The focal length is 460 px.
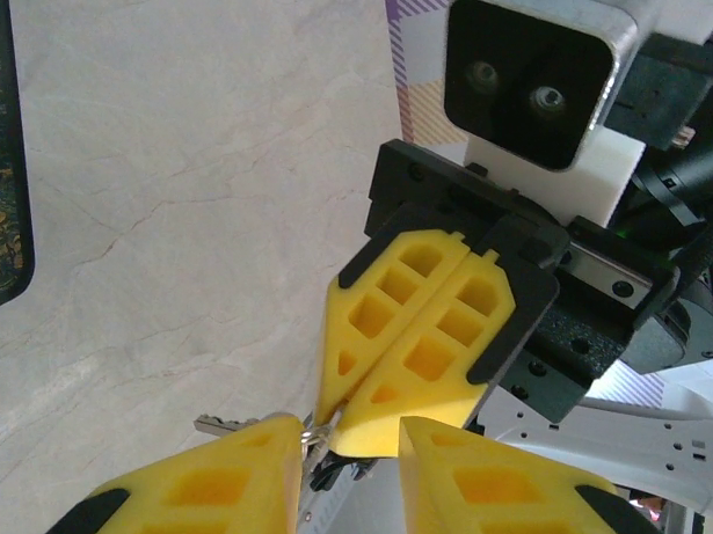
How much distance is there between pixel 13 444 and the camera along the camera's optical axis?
0.701 ft

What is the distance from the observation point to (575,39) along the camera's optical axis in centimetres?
9.9

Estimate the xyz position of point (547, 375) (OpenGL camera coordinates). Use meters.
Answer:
(0.066, -0.038, -0.159)

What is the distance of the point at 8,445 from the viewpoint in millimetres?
212

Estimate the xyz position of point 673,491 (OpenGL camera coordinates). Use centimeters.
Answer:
(24.7, -17.6, -35.7)

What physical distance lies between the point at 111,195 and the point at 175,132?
0.062 meters

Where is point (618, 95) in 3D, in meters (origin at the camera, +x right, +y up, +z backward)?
(0.062, 0.041, -0.108)

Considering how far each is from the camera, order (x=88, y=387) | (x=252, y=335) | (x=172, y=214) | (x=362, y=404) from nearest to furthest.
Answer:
(x=362, y=404) → (x=88, y=387) → (x=172, y=214) → (x=252, y=335)

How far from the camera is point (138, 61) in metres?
0.262

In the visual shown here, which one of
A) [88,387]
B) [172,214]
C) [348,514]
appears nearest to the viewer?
[88,387]

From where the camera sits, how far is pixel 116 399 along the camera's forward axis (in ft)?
0.856

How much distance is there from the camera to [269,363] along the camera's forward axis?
0.387m

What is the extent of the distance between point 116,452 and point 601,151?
28.7cm

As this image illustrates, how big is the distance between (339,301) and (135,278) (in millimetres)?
191

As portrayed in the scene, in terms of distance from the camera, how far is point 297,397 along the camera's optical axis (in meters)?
0.427

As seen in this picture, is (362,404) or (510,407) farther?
(510,407)

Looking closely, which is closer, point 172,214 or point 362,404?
point 362,404

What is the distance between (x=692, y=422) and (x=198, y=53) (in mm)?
471

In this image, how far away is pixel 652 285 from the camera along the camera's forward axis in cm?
13.7

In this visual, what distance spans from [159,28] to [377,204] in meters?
0.202

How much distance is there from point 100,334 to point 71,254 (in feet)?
0.157

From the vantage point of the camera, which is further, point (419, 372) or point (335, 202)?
point (335, 202)

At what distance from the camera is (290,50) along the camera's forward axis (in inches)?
15.30
